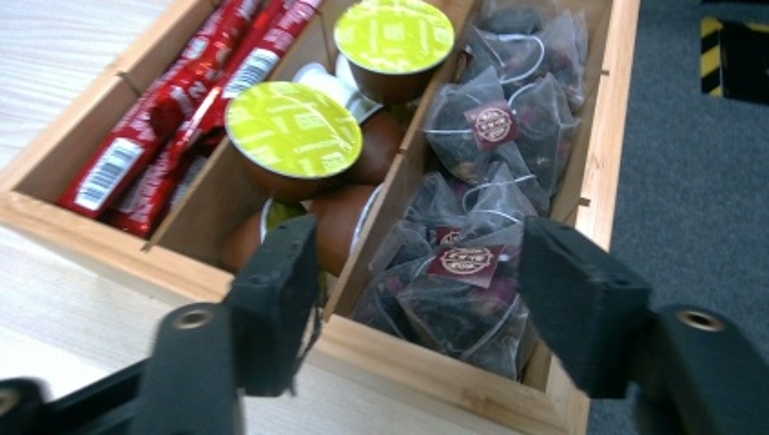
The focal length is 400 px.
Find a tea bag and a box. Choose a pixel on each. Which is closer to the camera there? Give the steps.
Tea bag: pixel (548, 124), depth ≈ 17.1 cm
Box: pixel (167, 265), depth ≈ 13.4 cm
Comparison: 13.4 < 17.1
Closer: box
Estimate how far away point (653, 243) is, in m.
0.883
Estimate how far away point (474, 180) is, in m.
0.183
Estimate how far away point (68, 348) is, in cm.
19.7
